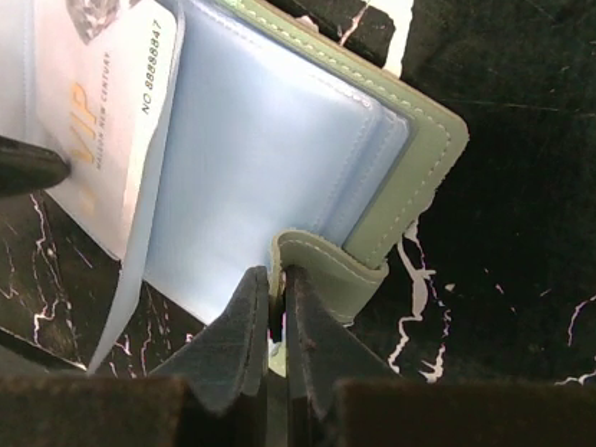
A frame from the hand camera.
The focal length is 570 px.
Relative to the camera, the surface at <111, 104> sits at a depth of 15cm.
The camera depth at the surface at <511, 332> is 14cm.
Checking the surface at <411, 370> against the surface at <550, 143>, the one with less depth is the surface at <550, 143>.
The surface at <29, 190> lies at roughly 17cm from the camera.
Relative to the camera, the surface at <263, 279> sits at a depth of 14cm.
